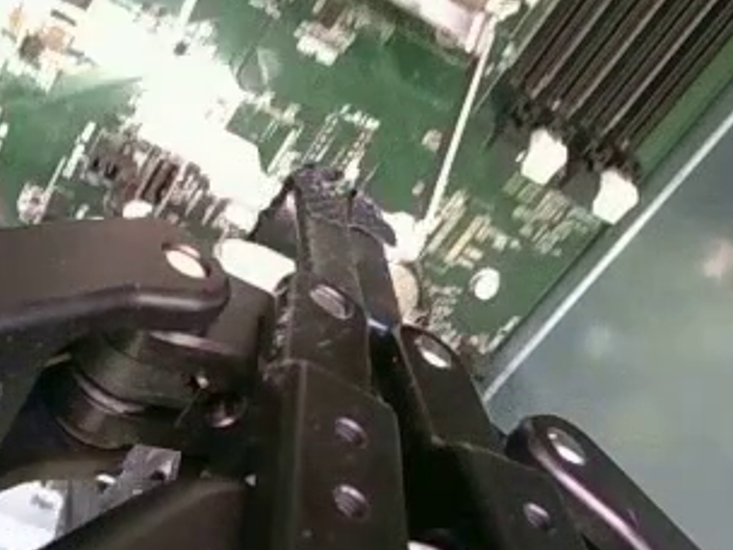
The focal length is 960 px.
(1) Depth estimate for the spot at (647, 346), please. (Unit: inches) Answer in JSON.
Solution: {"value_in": 8.7}
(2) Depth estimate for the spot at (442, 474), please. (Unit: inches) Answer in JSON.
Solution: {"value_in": 4.1}
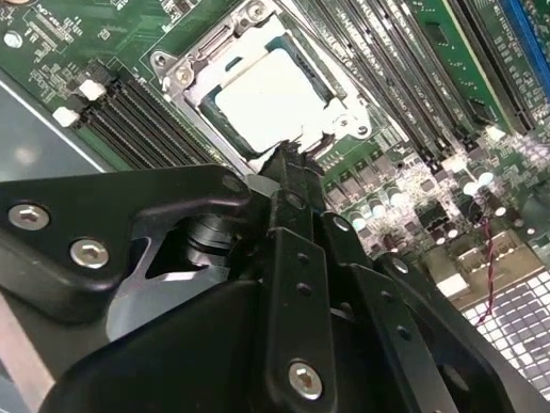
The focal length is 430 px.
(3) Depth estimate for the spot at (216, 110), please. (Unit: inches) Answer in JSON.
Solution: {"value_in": 8.4}
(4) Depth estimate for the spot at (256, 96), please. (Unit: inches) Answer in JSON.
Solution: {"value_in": 8.1}
